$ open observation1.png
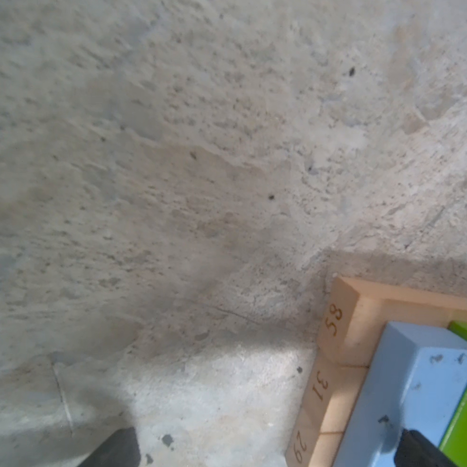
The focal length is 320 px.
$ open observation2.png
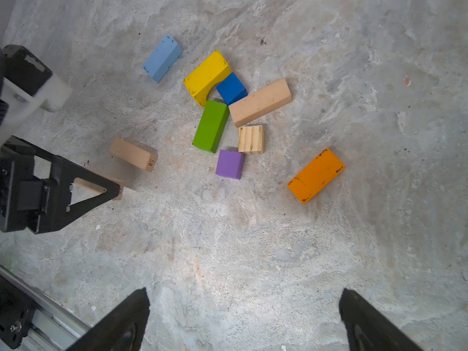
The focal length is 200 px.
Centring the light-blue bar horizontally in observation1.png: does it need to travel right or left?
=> left
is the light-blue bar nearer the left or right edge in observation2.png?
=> left
